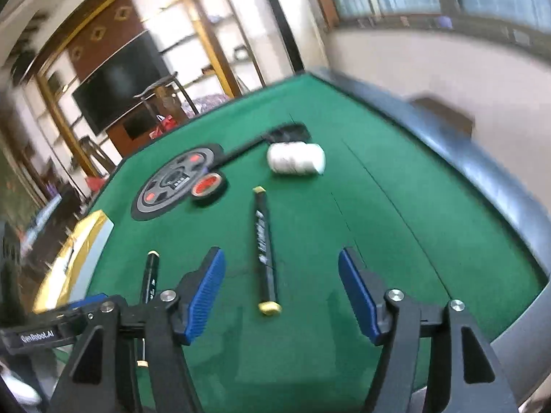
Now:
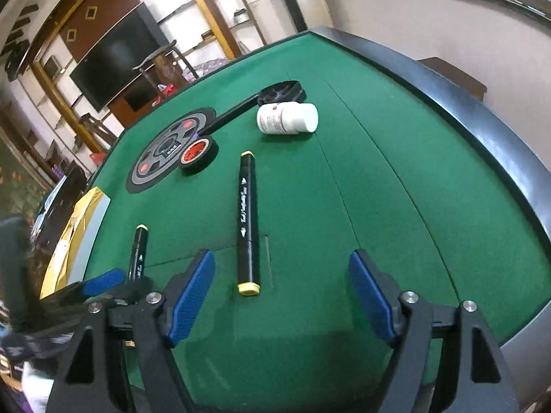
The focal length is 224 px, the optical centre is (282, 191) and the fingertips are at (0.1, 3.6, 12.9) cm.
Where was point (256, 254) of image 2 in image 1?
[274, 278]
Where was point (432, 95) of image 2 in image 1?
[423, 137]
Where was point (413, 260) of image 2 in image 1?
[413, 278]
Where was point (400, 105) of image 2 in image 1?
[397, 146]
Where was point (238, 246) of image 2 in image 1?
[256, 271]
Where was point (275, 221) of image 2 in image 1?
[290, 249]
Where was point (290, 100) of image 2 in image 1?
[297, 140]
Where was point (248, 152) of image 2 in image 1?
[260, 188]
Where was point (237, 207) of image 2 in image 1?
[253, 237]
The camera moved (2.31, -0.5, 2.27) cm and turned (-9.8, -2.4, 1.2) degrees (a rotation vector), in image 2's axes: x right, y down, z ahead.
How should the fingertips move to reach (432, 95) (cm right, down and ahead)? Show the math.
Same point in image 1: (423, 137)
Lens distortion: too large to triangulate
Depth: about 20.0 cm
Right of the camera: about 17.5 cm
Down from the camera: about -11.2 cm
From the fingertips = (right, down, depth) - fingertips = (17.5, -11.2, 20.0) - (0.1, 3.6, 12.9) = (17.4, -14.8, 7.1) cm
Between the fingers? no
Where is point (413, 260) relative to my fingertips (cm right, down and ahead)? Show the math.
Same point in image 1: (413, 278)
Lens distortion: too large to triangulate
Depth: about 12.3 cm
Right of the camera: about 8.6 cm
Down from the camera: about 4.6 cm
From the fingertips = (right, down, depth) - fingertips = (8.6, 4.6, 12.3) - (0.1, 3.6, 12.9) = (8.5, 1.0, -0.6) cm
Between the fingers? no
